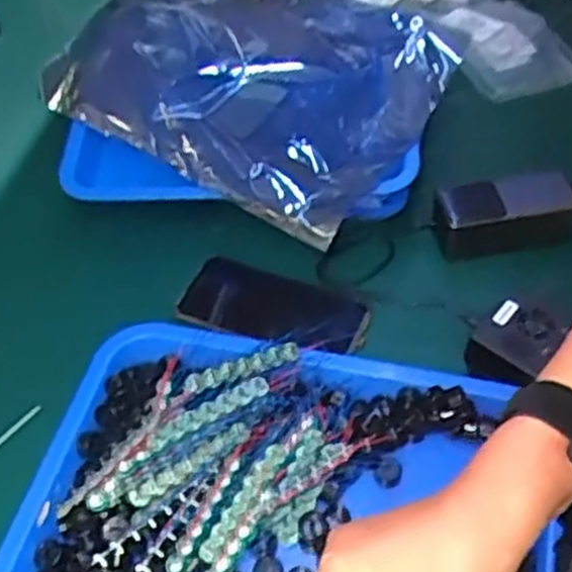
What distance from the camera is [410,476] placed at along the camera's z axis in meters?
0.613

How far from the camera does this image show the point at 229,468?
1.923 ft

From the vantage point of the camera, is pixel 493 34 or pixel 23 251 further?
pixel 493 34

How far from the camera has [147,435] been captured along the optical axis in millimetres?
578

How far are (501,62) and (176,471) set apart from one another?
0.607 metres

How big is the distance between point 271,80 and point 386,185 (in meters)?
0.157

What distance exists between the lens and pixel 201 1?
801 mm

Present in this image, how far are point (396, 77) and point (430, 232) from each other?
148 mm

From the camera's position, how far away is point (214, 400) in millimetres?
601

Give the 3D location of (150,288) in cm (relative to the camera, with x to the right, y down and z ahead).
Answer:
(-14.0, 0.3, 83.6)

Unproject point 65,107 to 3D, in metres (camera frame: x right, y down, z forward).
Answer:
(-0.213, -0.172, 0.798)

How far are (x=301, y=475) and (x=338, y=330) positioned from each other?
16.4cm

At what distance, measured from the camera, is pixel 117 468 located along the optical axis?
22.53 inches

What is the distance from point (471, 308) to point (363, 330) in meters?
0.103

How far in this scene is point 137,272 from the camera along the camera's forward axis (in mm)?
826

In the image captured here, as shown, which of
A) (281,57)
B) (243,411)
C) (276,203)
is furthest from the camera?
(281,57)

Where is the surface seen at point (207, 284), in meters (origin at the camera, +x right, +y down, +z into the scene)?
(-0.071, -0.001, 0.734)

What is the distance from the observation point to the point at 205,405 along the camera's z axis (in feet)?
1.945

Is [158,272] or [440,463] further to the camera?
[158,272]

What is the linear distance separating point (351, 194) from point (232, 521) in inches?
11.74

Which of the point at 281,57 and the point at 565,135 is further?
the point at 565,135

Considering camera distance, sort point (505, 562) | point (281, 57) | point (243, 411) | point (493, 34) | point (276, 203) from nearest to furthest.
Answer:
point (505, 562) → point (243, 411) → point (276, 203) → point (281, 57) → point (493, 34)

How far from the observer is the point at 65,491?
1.926 ft
